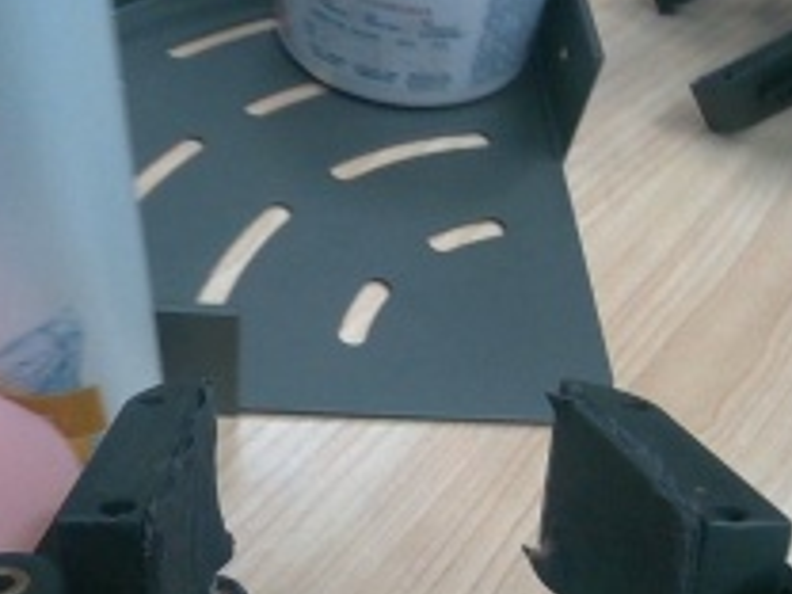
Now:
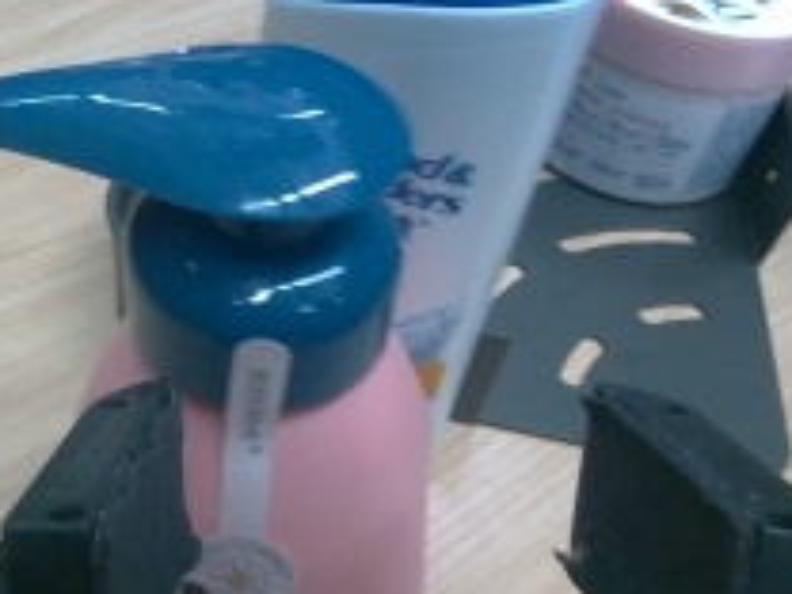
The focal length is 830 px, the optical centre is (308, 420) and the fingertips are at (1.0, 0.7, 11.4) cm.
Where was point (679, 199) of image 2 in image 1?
[466, 96]
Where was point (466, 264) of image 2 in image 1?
[49, 260]
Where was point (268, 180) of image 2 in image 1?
out of view
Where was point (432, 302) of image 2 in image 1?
[21, 322]
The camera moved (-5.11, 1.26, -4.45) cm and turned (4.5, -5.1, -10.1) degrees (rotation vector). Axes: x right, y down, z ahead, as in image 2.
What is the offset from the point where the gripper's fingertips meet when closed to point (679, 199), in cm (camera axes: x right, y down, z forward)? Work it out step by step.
In image 1: (466, 96)
Lens distortion: small
With the camera's turn undone = (466, 96) rotated by (-4.5, 5.1, 10.1) degrees = (588, 201)
Parallax in x = 588 - 679 = -91 px
Pixels from centre = 588 - 308 = 280 px
Depth = (focal length * move right - pixels from centre * move ahead) / parallax = (830 * (-5.11) - 280 * (-4.45)) / (-91) = (-4241.3 - (-1246)) / (-91) = -2995.3 / (-91) = 32.9 cm
Right of the camera = (x - centre x) * depth / focal length = (679 - 308) * 32.9 / 830 = 14.7 cm
Down from the camera = (y - centre y) * depth / focal length = (199 - 420) * 32.9 / 830 = -8.8 cm
Offset = (right, down, depth) - fingertips = (14.7, -8.8, 32.9) - (1.0, 0.7, 11.4) = (13.7, -9.5, 21.5) cm
Between the fingers? no
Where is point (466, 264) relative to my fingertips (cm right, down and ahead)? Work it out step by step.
In image 1: (49, 260)
Lens distortion: small
With the camera's turn undone = (49, 260) rotated by (-4.5, 5.1, 10.1) degrees = (156, 294)
Parallax in x = 156 - 466 = -310 px
Pixels from centre = 156 - 308 = -152 px
Depth = (focal length * move right - pixels from centre * move ahead) / parallax = (830 * (-5.11) - (-152) * (-4.45)) / (-310) = (-4241.3 - 676.4) / (-310) = -4917.7 / (-310) = 15.9 cm
Right of the camera = (x - centre x) * depth / focal length = (466 - 308) * 15.9 / 830 = 3.0 cm
Down from the camera = (y - centre y) * depth / focal length = (264 - 420) * 15.9 / 830 = -3.0 cm
Offset = (right, down, depth) - fingertips = (3.0, -3.0, 15.9) - (1.0, 0.7, 11.4) = (2.0, -3.7, 4.5) cm
Between the fingers? no
